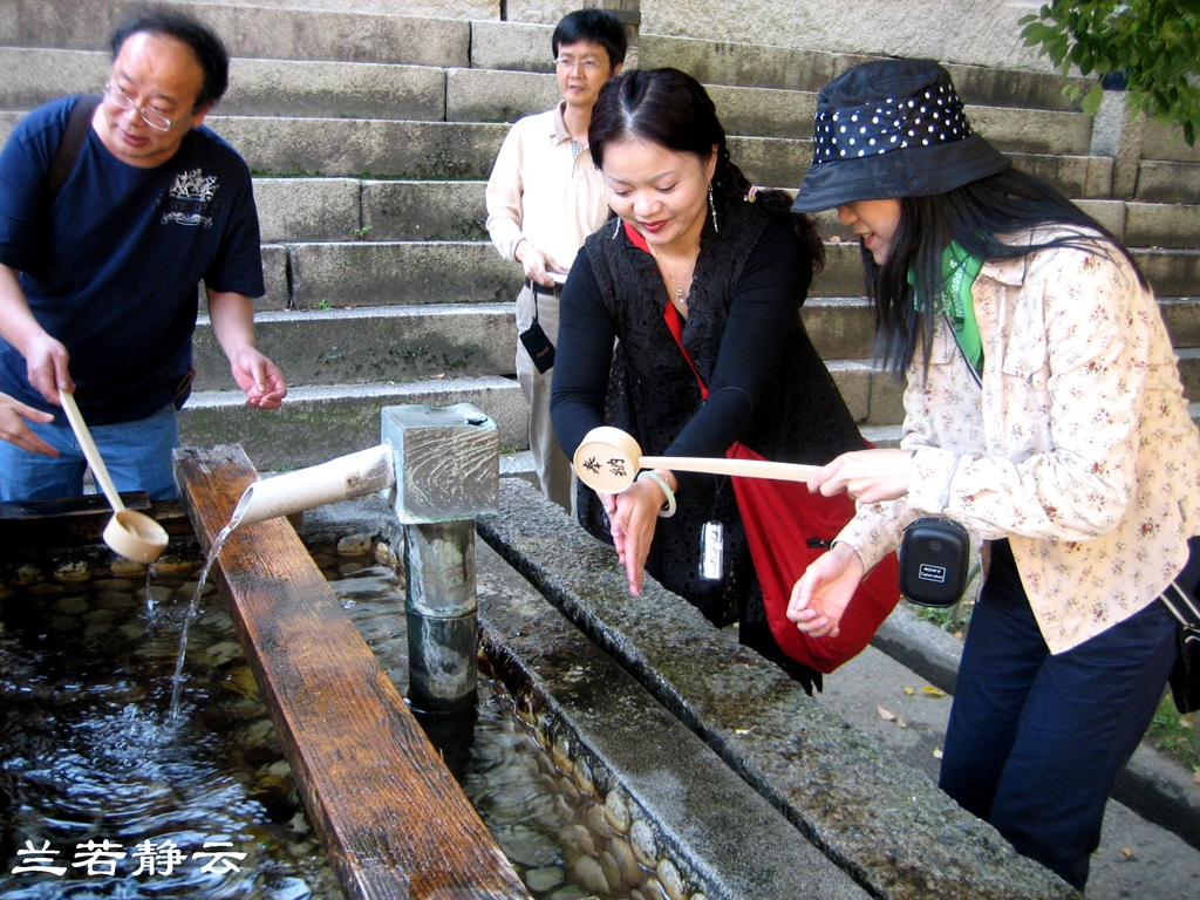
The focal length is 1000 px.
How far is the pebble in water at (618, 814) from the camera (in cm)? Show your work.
Opposite edges: (613, 789), (620, 834)
Actual size ≈ 7.2 cm
Size in the image = √((620 - 613)² + (834 - 789)²) = 46 px
Distance = focal length × actual size / size in the image = 1000 × 7.2 / 46 = 156.5 cm
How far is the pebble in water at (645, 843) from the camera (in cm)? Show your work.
Opposite edges: (635, 821), (654, 868)
Actual size ≈ 7.8 cm
Size in the image = √((654 - 635)² + (868 - 821)²) = 51 px
Distance = focal length × actual size / size in the image = 1000 × 7.8 / 51 = 152.9 cm
